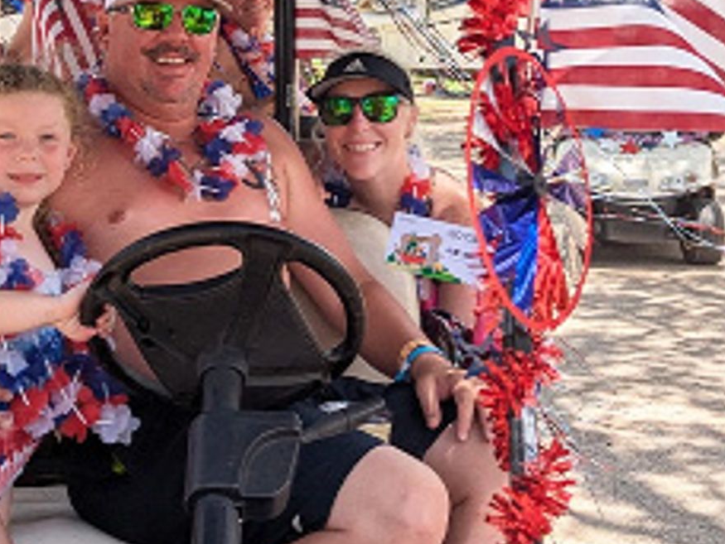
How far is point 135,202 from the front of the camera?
3.12m

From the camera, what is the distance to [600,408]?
695 cm

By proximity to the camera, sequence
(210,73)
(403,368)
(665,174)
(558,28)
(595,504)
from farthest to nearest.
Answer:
(665,174), (595,504), (210,73), (403,368), (558,28)

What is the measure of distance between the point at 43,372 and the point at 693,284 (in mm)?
7958

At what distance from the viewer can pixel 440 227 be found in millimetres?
2330

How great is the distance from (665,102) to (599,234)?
9.30 metres

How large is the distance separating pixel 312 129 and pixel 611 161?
2039mm

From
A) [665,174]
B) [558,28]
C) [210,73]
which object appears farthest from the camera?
[665,174]

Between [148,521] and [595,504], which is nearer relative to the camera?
[148,521]

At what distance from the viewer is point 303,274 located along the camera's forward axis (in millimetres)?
3029

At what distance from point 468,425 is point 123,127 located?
0.99 metres

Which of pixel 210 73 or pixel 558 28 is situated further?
pixel 210 73

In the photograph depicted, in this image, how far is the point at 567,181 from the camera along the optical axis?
2.22 metres

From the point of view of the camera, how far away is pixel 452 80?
3.52 metres

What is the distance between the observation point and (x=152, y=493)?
2.60 m

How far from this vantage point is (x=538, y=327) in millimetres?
2152

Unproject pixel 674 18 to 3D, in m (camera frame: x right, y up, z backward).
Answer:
(0.47, 0.38, -2.26)

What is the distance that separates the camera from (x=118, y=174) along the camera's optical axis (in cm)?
316

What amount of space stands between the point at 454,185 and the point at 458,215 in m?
0.17

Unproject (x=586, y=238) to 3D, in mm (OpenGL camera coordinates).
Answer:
(324, 49, -2193)

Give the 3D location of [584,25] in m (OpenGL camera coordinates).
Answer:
(0.33, 0.37, -2.23)

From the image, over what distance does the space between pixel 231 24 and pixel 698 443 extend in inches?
115

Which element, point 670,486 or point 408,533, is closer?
point 408,533
